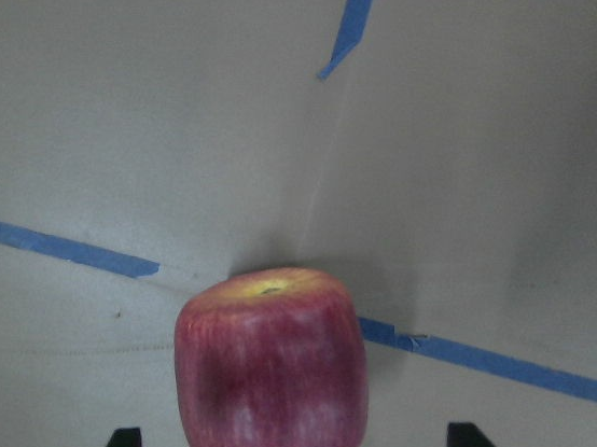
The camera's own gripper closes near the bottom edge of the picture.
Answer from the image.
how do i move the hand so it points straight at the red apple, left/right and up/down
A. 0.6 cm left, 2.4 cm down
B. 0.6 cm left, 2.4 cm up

B

